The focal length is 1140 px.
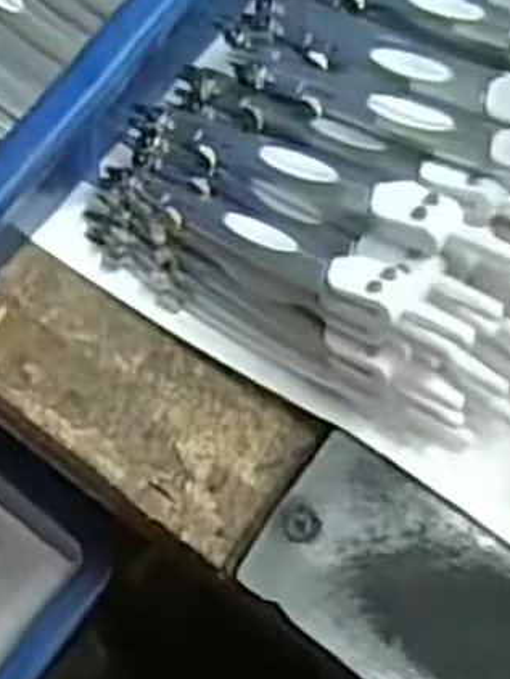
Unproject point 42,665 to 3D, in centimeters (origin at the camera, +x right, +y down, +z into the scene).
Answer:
(-7.8, 11.9, 41.9)

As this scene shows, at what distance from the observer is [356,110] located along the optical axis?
1.074ft

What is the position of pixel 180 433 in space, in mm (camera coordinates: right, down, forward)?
(-23, 28, 346)

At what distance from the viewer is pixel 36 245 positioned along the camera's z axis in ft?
1.18

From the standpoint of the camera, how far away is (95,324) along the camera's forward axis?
35.6 cm

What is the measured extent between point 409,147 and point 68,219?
11.4cm

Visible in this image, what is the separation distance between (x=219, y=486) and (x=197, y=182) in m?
0.09

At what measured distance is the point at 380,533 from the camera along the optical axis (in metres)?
0.33

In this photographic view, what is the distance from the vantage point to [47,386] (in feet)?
1.14

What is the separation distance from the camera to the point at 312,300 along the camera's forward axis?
317 mm

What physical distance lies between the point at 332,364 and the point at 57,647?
173mm

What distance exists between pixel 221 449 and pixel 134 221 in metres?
0.07

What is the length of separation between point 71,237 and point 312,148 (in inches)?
3.37

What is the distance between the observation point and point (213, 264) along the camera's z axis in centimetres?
34.0

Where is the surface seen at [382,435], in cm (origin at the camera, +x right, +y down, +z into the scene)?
(3.7, 2.8, 33.9)

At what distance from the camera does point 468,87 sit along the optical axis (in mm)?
317

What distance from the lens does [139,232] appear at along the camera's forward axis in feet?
1.15
